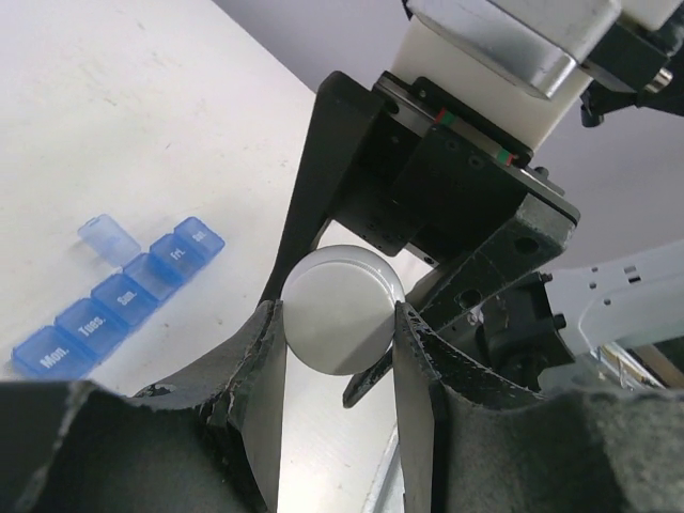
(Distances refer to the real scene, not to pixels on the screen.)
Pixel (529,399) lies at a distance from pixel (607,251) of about 0.68 m.
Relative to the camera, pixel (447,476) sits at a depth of 0.07 m.
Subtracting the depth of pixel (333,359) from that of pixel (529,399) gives -0.07 m.
